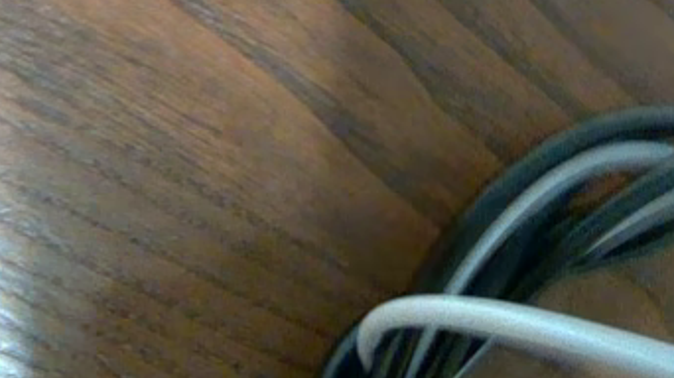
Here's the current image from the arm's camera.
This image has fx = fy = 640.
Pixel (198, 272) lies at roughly 9.1 cm from the camera.
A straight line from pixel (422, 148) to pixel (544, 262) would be 2.6 cm long.
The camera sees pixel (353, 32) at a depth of 9.5 cm.
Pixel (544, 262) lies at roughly 9.9 cm from the camera.
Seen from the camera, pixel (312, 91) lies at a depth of 9.4 cm.
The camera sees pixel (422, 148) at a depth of 9.8 cm.
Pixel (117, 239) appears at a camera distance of 8.8 cm.
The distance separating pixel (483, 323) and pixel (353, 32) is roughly 4.7 cm.
